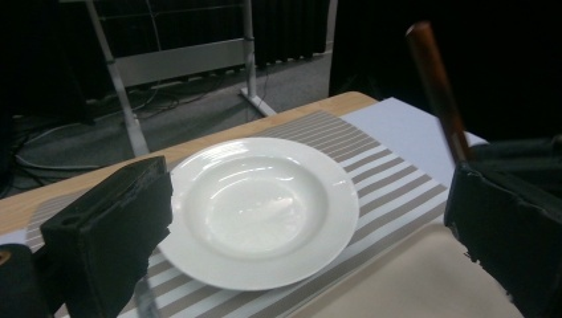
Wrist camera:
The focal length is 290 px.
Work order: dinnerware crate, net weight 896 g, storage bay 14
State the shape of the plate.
Round with a wide rim

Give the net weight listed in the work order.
896 g

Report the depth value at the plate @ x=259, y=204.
330 mm

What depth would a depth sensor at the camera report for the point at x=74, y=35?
1581 mm

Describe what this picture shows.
A glossy white plate sits on a striped mat between two dark gripper fingers, with a brown stick-like object at the right and metal legs and cables in the background.

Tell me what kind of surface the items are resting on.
They are on a wooden table partly covered by a striped mat.

